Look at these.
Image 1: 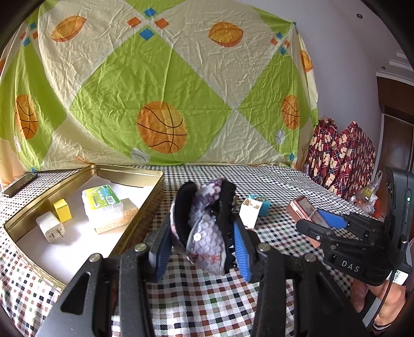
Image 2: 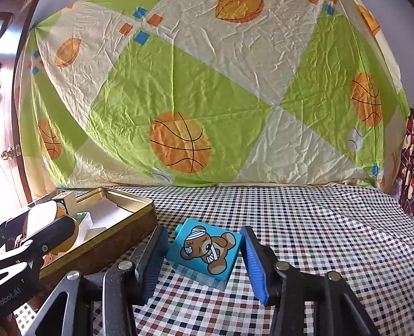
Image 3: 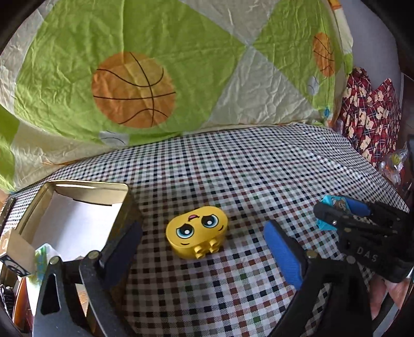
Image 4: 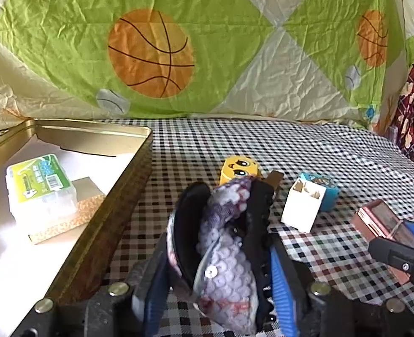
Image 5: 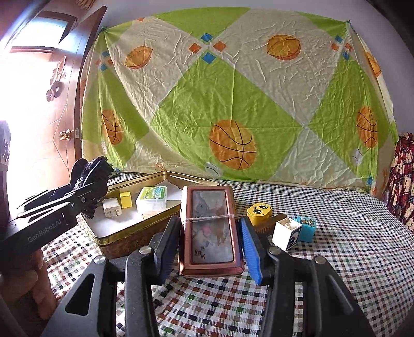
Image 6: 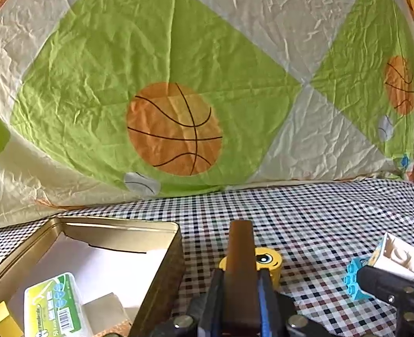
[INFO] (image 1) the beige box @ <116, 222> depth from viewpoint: 0.193 m.
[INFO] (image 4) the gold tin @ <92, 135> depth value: 0.311 m.
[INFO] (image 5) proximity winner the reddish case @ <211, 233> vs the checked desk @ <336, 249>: The reddish case.
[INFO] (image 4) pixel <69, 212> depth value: 0.174 m.
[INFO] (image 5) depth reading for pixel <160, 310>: 0.113 m.
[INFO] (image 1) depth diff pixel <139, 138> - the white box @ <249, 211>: 0.183 m.
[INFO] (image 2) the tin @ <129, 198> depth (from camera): 0.351 m.
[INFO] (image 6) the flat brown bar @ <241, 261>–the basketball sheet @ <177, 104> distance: 0.303 m.
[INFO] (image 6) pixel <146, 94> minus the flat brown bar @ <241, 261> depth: 0.242 m.
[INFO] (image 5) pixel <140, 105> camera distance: 0.521 m.
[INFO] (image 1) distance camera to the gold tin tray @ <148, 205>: 0.221 m.
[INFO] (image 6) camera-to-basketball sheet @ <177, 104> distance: 0.368 m.
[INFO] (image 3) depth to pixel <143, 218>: 0.189 m.
